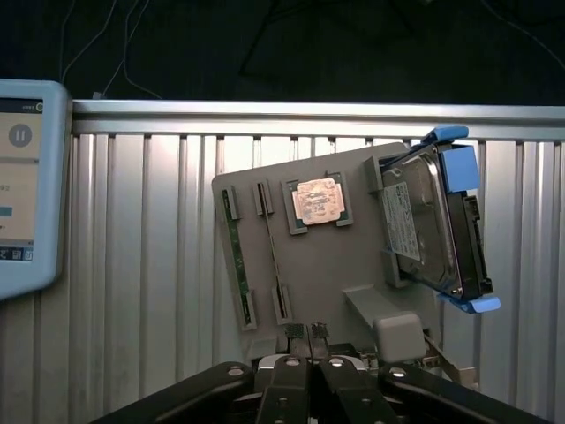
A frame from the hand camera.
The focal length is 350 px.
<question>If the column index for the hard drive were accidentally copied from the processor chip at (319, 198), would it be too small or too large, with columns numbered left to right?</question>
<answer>Too small.</answer>
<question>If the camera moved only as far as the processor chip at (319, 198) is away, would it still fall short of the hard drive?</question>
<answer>No.</answer>
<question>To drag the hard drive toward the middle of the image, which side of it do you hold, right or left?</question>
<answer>Left.</answer>
